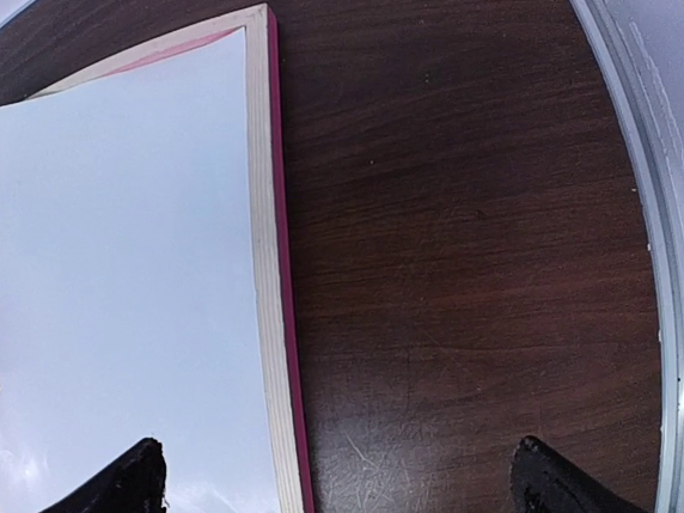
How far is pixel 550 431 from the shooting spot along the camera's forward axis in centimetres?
19.3

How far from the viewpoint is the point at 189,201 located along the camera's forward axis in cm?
23.5

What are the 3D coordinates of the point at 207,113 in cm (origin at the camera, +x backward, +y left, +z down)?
(-23.4, 8.4, -9.0)

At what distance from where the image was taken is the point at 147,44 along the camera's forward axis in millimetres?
238

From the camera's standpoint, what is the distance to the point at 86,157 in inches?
10.08

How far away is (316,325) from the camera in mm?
222

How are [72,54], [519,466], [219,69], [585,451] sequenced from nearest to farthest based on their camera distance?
1. [519,466]
2. [585,451]
3. [219,69]
4. [72,54]

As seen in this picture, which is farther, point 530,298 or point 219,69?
point 219,69

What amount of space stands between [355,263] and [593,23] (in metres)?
0.22

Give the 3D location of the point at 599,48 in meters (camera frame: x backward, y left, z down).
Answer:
(-0.198, -0.165, -0.131)

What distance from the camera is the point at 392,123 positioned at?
22.0 cm

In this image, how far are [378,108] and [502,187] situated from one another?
8.3 centimetres

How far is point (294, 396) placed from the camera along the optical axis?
211mm

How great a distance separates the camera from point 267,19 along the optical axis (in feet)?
0.72

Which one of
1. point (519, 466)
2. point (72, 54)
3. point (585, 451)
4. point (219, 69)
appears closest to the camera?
point (519, 466)

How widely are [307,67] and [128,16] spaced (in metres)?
0.18

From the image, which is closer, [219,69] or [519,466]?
[519,466]

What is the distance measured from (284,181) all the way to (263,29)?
98 millimetres

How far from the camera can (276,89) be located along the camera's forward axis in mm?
227

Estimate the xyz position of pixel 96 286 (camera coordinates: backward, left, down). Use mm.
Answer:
(-250, 173, 21)

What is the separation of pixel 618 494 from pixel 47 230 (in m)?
0.45

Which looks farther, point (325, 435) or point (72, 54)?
point (72, 54)

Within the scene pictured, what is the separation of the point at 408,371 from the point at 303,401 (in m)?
0.06
